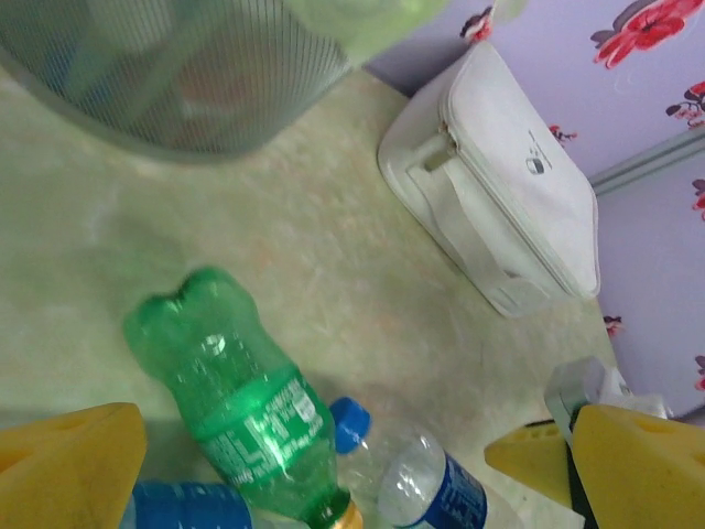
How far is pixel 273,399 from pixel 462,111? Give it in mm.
286mm
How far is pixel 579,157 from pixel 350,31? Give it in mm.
659mm
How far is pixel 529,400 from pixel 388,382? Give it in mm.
208mm
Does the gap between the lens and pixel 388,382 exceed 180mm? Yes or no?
yes
